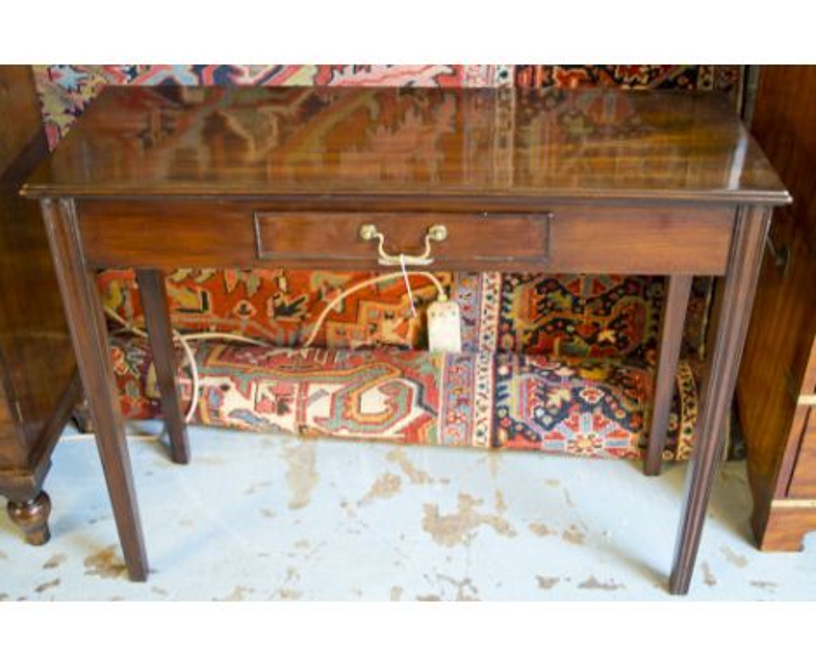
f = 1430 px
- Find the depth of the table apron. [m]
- It's about 1.96 metres away.
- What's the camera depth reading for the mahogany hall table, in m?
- 1.95 metres, roughly.
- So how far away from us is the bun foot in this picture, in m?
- That's 2.36 metres.
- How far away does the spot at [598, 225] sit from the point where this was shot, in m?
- Somewhere near 1.95 metres.
